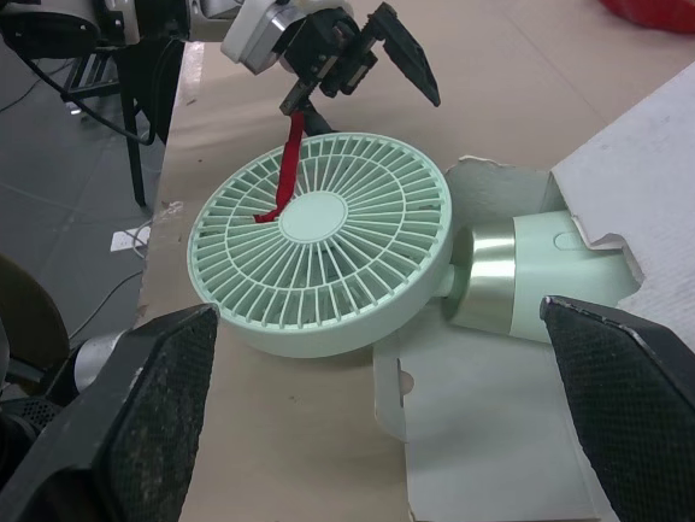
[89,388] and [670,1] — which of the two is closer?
[89,388]

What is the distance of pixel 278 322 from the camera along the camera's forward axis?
8.30 inches

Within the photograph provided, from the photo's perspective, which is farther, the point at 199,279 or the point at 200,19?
the point at 200,19

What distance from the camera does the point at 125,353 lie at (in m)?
0.070

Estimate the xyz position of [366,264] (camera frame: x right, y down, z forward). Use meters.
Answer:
(0.009, 0.002, 0.219)

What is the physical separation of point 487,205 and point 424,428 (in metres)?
0.125

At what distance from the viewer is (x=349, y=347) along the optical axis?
21.9 cm

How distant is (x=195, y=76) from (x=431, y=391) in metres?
0.449

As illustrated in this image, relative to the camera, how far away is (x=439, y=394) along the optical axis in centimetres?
25.0

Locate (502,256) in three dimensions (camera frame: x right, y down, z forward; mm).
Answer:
(74, -2, 225)

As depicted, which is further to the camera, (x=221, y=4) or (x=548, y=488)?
(x=221, y=4)

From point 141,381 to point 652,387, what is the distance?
72 millimetres

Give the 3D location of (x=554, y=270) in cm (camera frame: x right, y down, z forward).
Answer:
(9.5, 0.5, 21.6)

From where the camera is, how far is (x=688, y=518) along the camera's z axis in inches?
2.33

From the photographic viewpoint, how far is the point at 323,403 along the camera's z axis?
254mm

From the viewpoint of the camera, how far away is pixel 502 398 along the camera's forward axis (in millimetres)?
244

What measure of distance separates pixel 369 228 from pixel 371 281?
0.031 m

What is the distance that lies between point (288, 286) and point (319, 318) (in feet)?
0.083

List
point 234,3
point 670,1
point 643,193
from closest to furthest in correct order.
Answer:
point 643,193, point 234,3, point 670,1

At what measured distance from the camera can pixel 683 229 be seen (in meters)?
0.171

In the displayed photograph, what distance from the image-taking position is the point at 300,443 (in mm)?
240

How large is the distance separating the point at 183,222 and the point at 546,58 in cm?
38.9

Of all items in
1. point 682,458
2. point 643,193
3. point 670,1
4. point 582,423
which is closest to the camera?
point 682,458
